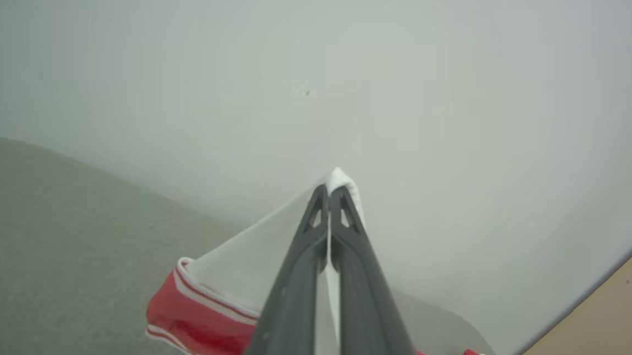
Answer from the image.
Work out how far the spot at [430, 351] is from the spot at [442, 310]. Measure in meters. Number only.
0.253

Looking at this photo, what's the depth of the spot at [68, 62] (meters)? Number only.
0.442

How far are the spot at [68, 62] and the spot at [395, 61] from each other (meters)? Number only.
0.586

What's the camera depth reading for the spot at [82, 16] (meters)? Number only.
0.417

Looking at this photo, would you say the spot at [442, 310] is nearer to the camera than the spot at [27, 105]? Return a boolean.
false

Is the gap between the camera and the spot at [395, 61] smaller than 0.3 metres? Return a boolean.
false

How far does the camera sit from the spot at [430, 351] (meters)? Number only.
0.454

